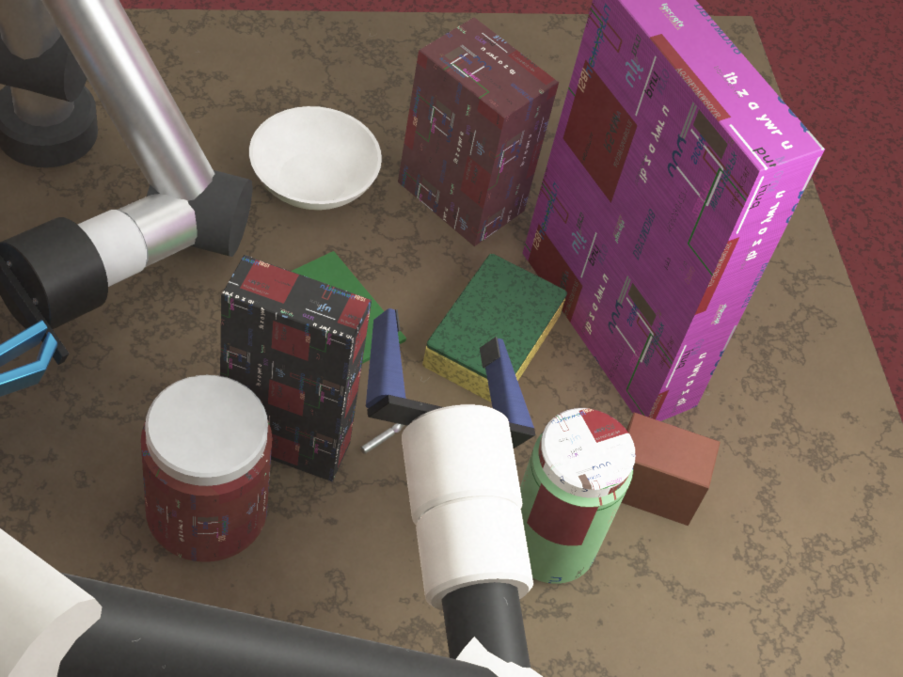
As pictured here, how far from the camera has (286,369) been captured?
98.8 cm

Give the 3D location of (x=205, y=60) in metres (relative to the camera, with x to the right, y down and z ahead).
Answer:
(-0.225, -0.255, 1.325)

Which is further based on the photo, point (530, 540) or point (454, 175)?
point (454, 175)

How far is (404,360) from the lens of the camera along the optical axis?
1.158 metres

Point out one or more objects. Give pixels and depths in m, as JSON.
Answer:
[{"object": "block", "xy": [669, 468], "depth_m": 1.061}, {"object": "box", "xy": [475, 130], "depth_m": 1.147}]

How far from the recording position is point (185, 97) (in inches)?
50.98

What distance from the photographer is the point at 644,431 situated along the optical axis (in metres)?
1.078

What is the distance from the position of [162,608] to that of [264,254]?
0.590 metres

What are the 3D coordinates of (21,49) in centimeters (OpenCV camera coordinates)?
(-33.6, -22.6, 113.1)

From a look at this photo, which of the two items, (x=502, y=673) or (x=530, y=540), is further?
(x=530, y=540)

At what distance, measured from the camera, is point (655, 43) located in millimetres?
965

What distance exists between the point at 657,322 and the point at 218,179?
0.362 metres

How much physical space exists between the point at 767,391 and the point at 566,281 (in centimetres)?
18.8

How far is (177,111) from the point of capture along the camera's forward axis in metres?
1.108

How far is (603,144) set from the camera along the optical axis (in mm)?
1064

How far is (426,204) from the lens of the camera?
125.5 centimetres

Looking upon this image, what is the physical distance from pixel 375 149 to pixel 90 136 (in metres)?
0.242

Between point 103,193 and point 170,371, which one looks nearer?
point 170,371
